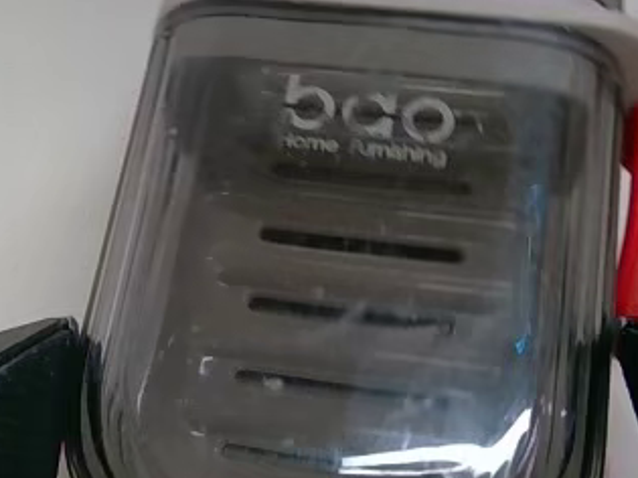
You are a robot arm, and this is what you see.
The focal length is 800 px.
**Question:** Tell me the distance from the camera to the soap case at [357, 223]. In inches, please.
**Answer:** I'd say 3.8 inches.

**Question:** how far away is the spot at pixel [381, 242] from the camera in this shot
In inches, please.
**Answer:** 3.8 inches from the camera.

**Question:** Are the camera and the spot at pixel [495, 205] less than 7 inches apart?
**Answer:** yes

